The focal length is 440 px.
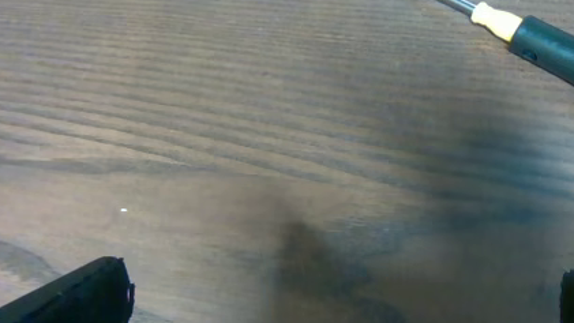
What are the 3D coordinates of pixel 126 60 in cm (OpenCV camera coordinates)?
(-8.7, -5.6, 25.4)

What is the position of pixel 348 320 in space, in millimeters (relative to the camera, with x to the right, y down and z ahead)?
(24, 60, 170)

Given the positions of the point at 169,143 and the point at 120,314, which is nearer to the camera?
the point at 120,314

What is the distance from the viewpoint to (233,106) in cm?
22.4

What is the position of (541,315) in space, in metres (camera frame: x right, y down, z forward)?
(0.092, 0.056, 0.152)

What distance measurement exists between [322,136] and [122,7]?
0.157m

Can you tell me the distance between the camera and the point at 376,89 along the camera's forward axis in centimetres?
20.7

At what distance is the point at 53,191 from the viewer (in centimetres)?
23.0

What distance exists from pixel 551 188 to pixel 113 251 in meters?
0.188

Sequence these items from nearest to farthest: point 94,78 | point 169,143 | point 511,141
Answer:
point 511,141 → point 169,143 → point 94,78

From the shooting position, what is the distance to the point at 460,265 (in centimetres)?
16.6

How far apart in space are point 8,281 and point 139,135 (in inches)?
3.25

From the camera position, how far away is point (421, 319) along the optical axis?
0.533 ft

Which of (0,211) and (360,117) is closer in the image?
(360,117)

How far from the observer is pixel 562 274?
0.154 meters

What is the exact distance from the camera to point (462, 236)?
0.170m

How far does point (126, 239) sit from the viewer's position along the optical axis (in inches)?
8.21

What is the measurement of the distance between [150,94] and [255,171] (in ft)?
0.251

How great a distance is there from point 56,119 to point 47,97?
1.8 cm

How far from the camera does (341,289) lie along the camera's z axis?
17.5 centimetres

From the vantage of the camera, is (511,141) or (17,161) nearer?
(511,141)

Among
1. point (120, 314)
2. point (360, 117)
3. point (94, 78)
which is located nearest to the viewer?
point (120, 314)

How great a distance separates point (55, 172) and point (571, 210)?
236 millimetres
